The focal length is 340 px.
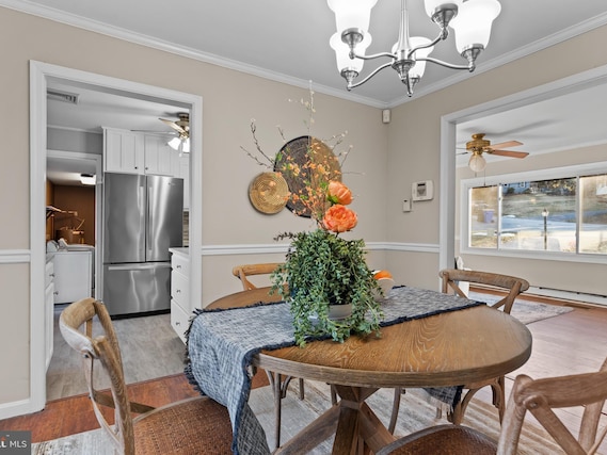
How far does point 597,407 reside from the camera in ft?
2.76

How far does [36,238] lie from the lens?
214 centimetres

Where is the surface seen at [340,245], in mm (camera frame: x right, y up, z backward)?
(120, -58, -1114)

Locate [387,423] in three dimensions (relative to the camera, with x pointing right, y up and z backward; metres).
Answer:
(0.49, -1.15, -2.02)

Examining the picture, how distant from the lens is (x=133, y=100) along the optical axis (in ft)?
11.5

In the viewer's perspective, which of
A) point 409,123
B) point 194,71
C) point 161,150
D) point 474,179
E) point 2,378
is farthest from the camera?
point 474,179

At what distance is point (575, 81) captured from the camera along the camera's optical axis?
234cm

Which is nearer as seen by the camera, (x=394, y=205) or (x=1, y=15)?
(x=1, y=15)

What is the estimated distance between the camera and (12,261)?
2.07 metres

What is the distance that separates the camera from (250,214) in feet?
9.79

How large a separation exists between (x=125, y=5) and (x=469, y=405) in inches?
131

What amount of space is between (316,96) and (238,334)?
278cm

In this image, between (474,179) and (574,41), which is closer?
(574,41)

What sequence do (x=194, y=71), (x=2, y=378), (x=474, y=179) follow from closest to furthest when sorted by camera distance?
1. (x=2, y=378)
2. (x=194, y=71)
3. (x=474, y=179)

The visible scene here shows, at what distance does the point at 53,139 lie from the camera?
14.5 feet

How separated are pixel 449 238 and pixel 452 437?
233 cm

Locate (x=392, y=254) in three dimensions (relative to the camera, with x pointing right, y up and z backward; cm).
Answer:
(95, -29, -372)

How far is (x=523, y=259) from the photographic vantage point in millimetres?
6481

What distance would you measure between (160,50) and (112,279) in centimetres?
298

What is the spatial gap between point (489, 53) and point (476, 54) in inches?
59.0

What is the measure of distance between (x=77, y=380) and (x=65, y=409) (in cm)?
44

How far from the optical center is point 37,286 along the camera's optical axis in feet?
7.05

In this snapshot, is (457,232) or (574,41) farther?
(457,232)
